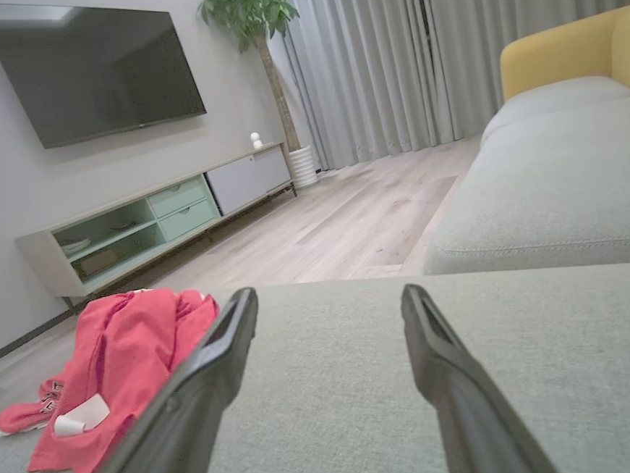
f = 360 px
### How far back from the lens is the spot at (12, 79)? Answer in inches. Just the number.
73.8

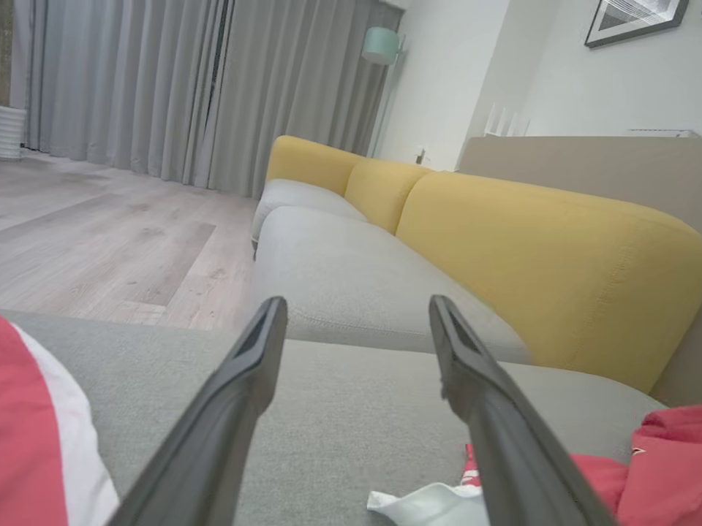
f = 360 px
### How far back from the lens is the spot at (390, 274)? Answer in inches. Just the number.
33.3

